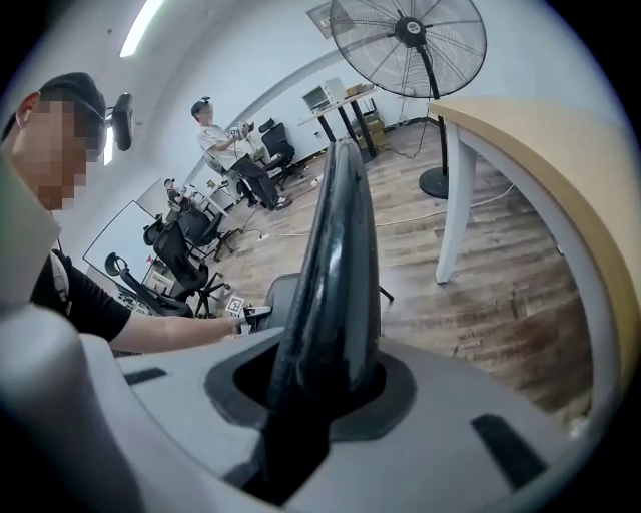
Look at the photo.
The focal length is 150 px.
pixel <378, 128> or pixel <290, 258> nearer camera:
pixel <290, 258>
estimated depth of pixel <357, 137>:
1.98 m
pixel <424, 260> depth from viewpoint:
0.75 m
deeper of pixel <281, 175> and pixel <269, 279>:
pixel <281, 175>
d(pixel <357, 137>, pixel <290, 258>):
2.19 m
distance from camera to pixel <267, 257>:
1.59 m
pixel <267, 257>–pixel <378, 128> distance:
2.54 m
